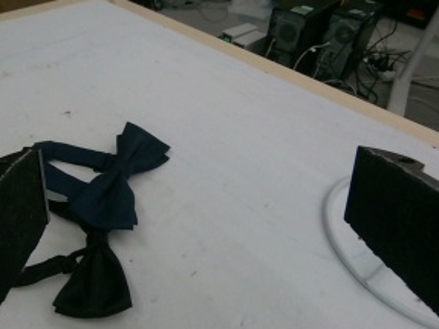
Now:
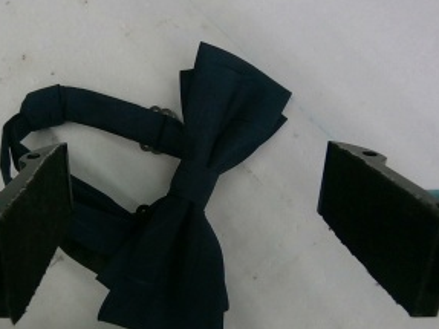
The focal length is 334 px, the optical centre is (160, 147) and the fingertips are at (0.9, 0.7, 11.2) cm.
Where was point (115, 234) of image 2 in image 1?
[75, 188]
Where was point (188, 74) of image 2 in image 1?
[120, 136]
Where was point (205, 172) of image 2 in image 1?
[126, 163]
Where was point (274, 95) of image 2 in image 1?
[161, 145]
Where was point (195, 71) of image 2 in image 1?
[123, 134]
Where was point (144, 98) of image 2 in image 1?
[97, 148]
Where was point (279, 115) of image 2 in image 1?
[164, 153]
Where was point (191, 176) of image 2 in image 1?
[119, 163]
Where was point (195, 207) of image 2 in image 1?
[121, 173]
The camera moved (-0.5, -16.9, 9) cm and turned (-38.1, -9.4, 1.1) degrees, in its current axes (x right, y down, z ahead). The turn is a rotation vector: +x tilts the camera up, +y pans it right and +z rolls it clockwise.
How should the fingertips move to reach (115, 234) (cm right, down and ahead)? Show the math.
Same point in image 1: (75, 188)
Lens distortion: small
Without the rotation = (75, 188) rotated by (38.1, 9.4, -1.1) degrees = (124, -51)
Disparity in y = -51 - 234 = -285 px
Pixels from centre = -51 - 147 = -198 px
Depth = (focal length × move down - pixels from centre × move ahead) / disparity = (334 × (-16.9) - (-198) × 9) / (-285) = (-5644.6 - (-1782)) / (-285) = -3862.6 / (-285) = 13.6 cm
Right of the camera = (x - centre x) × depth / focal length = (115 - 160) × 13.6 / 334 = -1.8 cm
Down from the camera = (y - centre y) × depth / focal length = (234 - 147) × 13.6 / 334 = 3.5 cm
From the fingertips = (right, down, depth) - fingertips = (-1.8, 3.5, 13.6) - (0.9, 0.7, 11.2) = (-2.7, 2.8, 2.4) cm
Is that point where the fingertips would close? no
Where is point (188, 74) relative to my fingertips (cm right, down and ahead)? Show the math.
Same point in image 1: (120, 136)
Lens distortion: small
Without the rotation = (120, 136) rotated by (38.1, 9.4, -1.1) degrees = (171, -132)
Disparity in y = -132 - 74 = -206 px
Pixels from centre = -132 - 147 = -279 px
Depth = (focal length × move down - pixels from centre × move ahead) / disparity = (334 × (-16.9) - (-279) × 9) / (-206) = (-5644.6 - (-2511)) / (-206) = -3133.6 / (-206) = 15.2 cm
Right of the camera = (x - centre x) × depth / focal length = (188 - 160) × 15.2 / 334 = 1.3 cm
Down from the camera = (y - centre y) × depth / focal length = (74 - 147) × 15.2 / 334 = -3.3 cm
From the fingertips = (right, down, depth) - fingertips = (1.3, -3.3, 15.2) - (0.9, 0.7, 11.2) = (0.4, -4.0, 4.0) cm
Is that point where the fingertips would close? no
